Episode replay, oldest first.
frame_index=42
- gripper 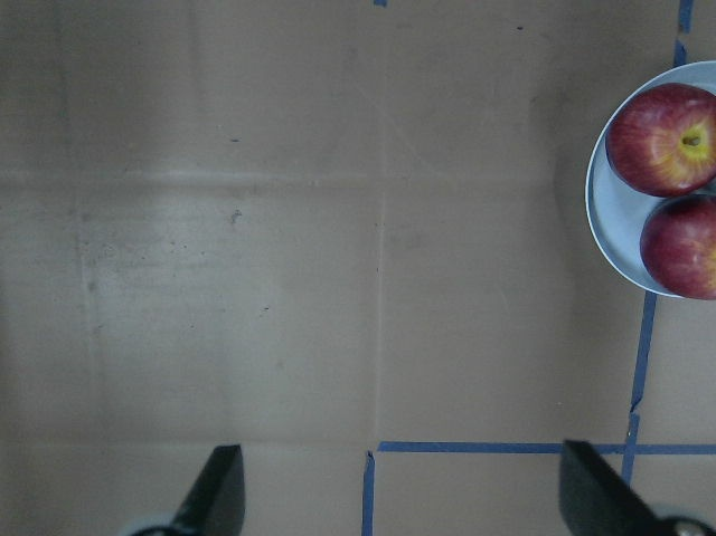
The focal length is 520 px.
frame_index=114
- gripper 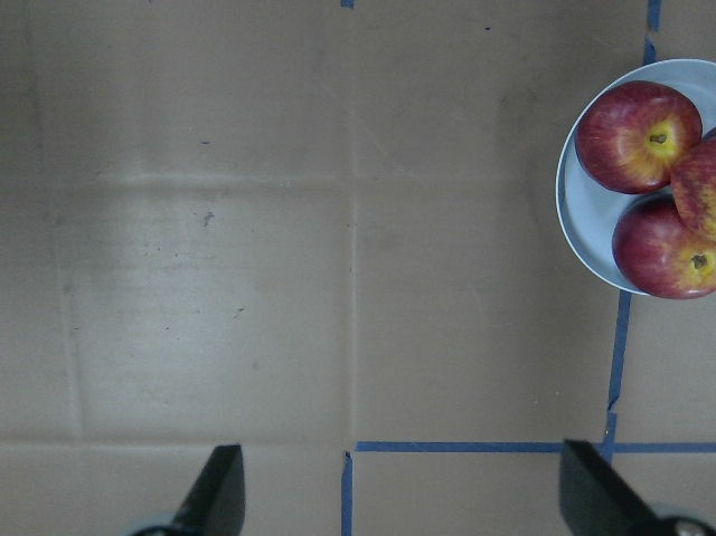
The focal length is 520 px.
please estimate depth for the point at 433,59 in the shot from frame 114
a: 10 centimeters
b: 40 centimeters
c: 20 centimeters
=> b
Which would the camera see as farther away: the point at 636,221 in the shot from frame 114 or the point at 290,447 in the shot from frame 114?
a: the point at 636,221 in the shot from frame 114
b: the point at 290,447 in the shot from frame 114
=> b
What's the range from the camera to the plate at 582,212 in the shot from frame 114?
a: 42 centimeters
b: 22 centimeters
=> a
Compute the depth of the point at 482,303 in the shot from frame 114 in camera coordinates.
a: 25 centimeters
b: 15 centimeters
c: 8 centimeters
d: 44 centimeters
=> d
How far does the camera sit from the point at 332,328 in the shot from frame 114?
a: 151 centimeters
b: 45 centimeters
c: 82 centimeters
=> b
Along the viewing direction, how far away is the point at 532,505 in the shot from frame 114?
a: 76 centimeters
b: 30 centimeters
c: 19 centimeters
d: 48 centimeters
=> d
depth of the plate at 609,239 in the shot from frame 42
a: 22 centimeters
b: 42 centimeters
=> b
